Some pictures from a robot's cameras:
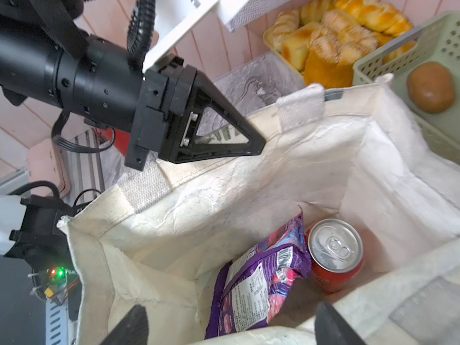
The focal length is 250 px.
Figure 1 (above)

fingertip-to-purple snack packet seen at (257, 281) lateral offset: Right 0.03 meters
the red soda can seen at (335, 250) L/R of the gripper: Right
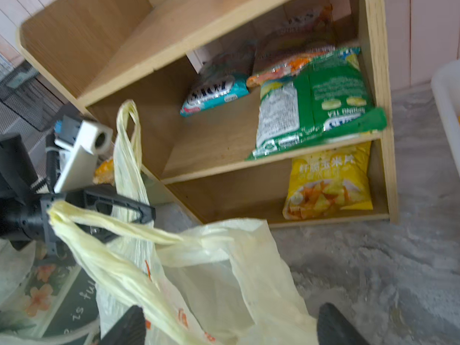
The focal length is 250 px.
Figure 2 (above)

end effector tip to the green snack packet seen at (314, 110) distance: 0.21 meters
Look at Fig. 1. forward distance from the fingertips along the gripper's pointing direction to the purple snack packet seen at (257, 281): 0.14 meters
